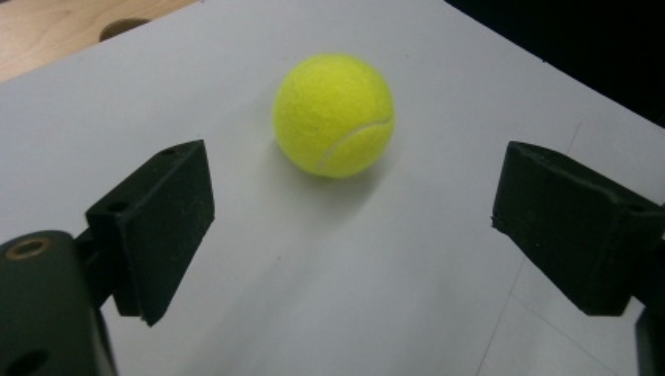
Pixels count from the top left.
Input: What's the distance to the ball at column 334, row 115 from the camera position (cm)? Number only.
Output: 15.9
Input: What's the distance to the surface at column 171, row 82 from the camera position (cm)? Number only.
Output: 21.8
Input: What's the distance to the surface at column 479, row 127 from the camera position (cm)? Number only.
Output: 26.1
Input: What's the distance to the surface at column 367, row 116 from the camera position (cm)? Number only.
Output: 16.3
